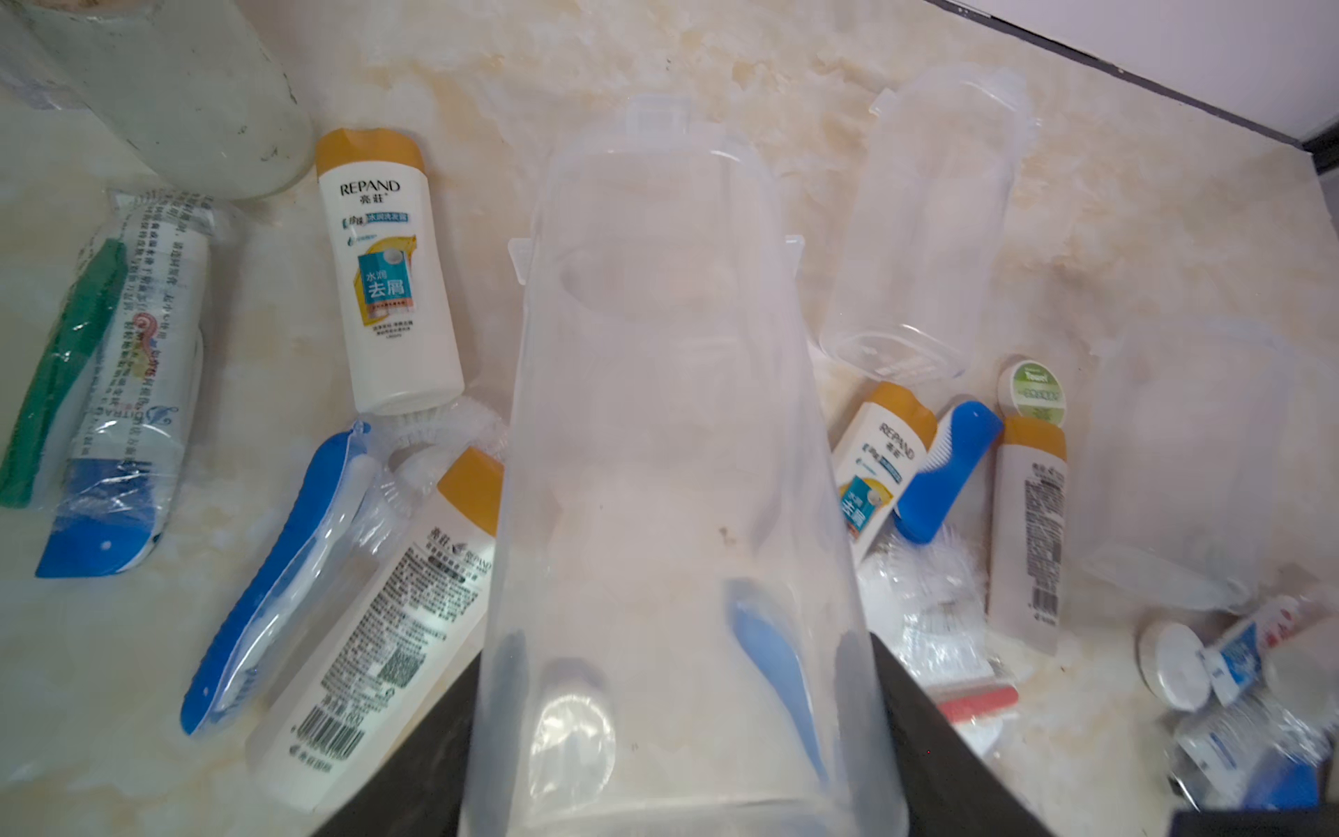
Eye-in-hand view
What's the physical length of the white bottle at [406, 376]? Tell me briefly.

Estimated 118 millimetres.

